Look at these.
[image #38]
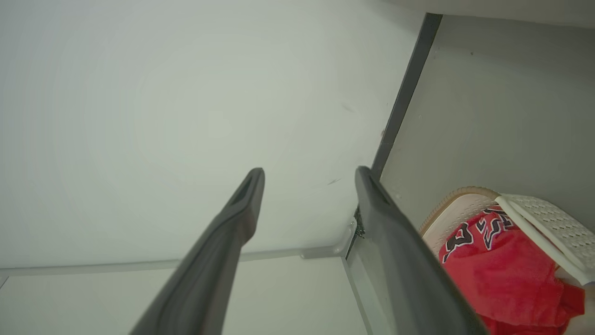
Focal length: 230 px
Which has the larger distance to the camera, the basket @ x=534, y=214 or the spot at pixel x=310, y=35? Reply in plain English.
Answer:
The spot at pixel x=310, y=35, by depth.
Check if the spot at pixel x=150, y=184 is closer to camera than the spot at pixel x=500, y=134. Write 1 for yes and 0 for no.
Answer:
0
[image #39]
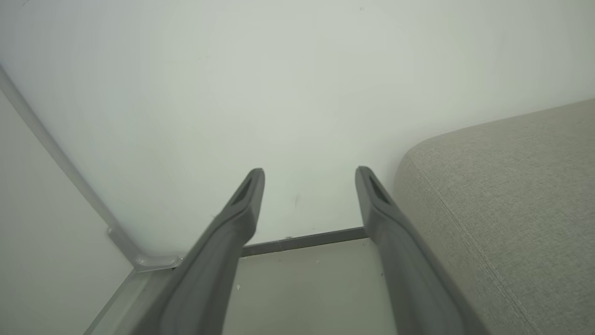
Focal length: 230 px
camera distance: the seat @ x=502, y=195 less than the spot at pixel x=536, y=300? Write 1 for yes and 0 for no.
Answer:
0
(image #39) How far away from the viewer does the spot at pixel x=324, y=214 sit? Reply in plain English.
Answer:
Estimated at 26.4 inches.
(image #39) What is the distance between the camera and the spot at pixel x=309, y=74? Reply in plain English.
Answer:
Somewhere near 18.8 inches.
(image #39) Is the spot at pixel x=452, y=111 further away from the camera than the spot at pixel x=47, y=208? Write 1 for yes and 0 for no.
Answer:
0
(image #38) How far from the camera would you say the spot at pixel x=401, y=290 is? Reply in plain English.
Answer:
Around 2.4 inches.
